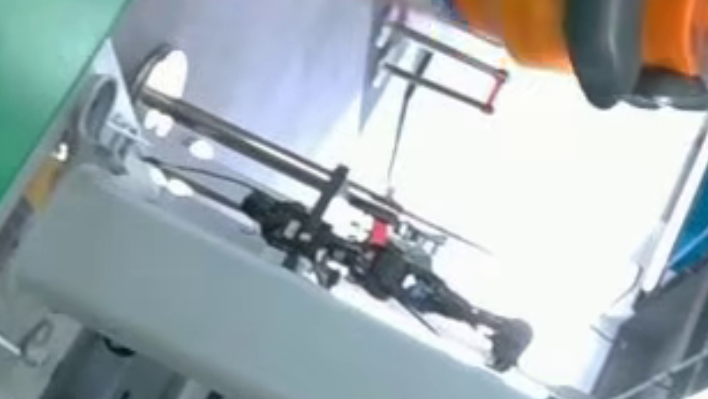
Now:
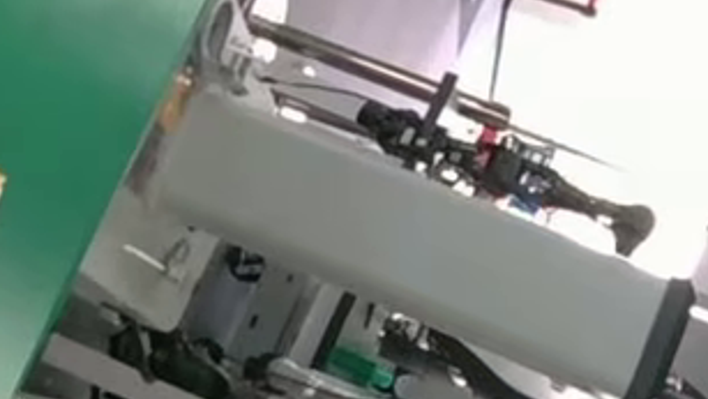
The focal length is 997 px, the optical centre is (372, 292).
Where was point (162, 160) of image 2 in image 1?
[25, 238]
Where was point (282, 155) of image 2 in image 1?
[157, 246]
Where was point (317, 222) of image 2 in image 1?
[187, 316]
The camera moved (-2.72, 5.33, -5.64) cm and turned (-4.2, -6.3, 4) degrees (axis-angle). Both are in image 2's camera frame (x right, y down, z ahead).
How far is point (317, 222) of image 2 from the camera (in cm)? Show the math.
Same point in image 1: (187, 316)
Lens distortion: small
Corrected for the turn = (187, 316) rotated by (4.2, 6.3, -4) degrees = (298, 252)
Disparity in y = 252 - 222 = 30 px
Pixels from centre = 252 - 292 = -40 px
Depth = (focal length · move down - pixels from centre · move ahead) / disparity = (997 · 5.33 - (-40) · (-5.64)) / 30 = (5314.01 - 225.6) / 30 = 5088.41 / 30 = 169.6 cm
